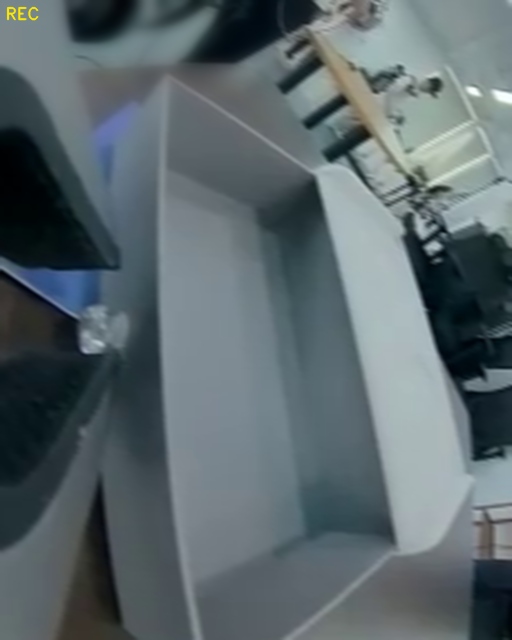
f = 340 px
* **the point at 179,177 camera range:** 21.5 centimeters.
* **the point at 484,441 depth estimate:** 209.8 centimeters.
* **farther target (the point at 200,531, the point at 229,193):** The point at 229,193.
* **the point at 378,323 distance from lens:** 19.9 centimeters.
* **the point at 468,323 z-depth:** 254.1 centimeters.
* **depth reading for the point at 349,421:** 20.0 centimeters.
